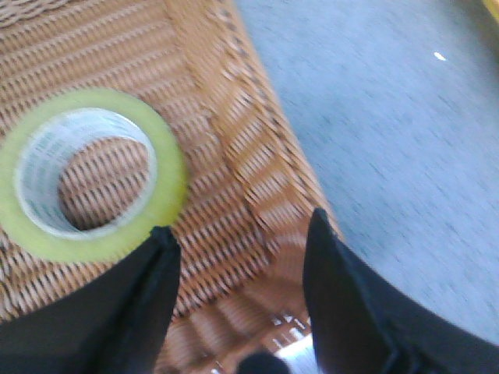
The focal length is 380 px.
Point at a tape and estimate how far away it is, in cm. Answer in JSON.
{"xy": [97, 234], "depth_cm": 22.9}
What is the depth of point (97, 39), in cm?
31.5
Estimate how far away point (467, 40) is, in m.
0.34
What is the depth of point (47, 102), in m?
0.25
